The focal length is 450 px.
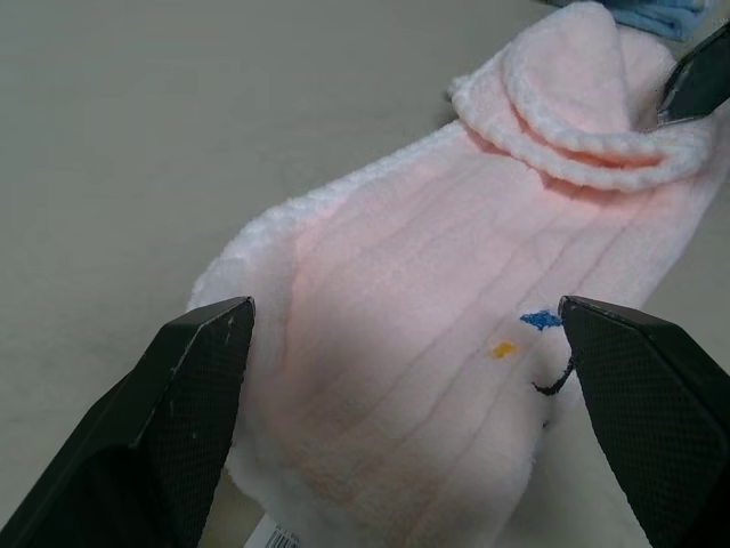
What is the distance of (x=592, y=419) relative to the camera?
0.284ft

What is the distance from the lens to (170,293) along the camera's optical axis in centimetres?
14.0

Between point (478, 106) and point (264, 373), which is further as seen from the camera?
point (478, 106)

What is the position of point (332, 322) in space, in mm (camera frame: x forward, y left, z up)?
(116, 8, -12)

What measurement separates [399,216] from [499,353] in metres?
0.059

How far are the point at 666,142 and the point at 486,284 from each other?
0.105m

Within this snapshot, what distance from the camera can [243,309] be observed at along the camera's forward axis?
9.2 cm

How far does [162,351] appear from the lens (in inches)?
2.71

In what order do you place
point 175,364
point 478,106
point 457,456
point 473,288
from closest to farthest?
point 175,364, point 457,456, point 473,288, point 478,106

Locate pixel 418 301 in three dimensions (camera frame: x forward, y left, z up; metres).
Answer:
(0.125, -0.015, -0.007)

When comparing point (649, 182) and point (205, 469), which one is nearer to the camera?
point (205, 469)

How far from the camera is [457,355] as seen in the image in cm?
11.5

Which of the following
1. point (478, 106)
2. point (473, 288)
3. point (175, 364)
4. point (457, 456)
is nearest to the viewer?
point (175, 364)

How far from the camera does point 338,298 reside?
0.399 ft

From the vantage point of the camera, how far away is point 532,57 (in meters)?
0.202

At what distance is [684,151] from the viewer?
170 millimetres

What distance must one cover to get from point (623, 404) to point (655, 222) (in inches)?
4.84

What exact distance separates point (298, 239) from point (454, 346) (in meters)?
0.055

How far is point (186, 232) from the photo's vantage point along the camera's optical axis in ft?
0.531

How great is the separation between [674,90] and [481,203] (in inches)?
4.03

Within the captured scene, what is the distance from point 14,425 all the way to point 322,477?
86mm

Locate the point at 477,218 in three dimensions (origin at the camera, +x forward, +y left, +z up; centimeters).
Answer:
(16.1, -4.0, 2.0)
